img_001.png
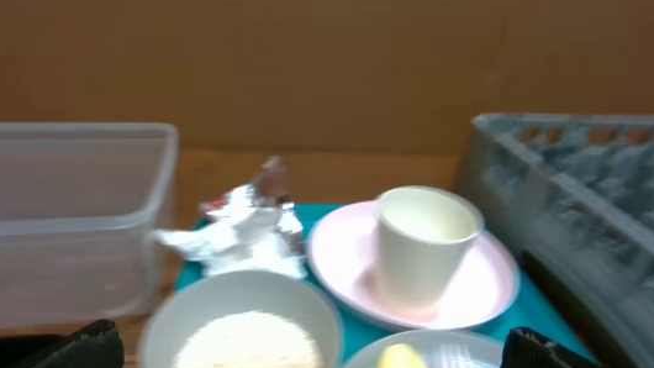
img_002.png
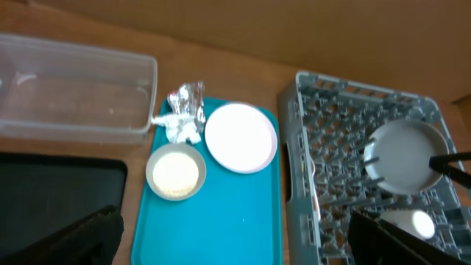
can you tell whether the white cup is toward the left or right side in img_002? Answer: right
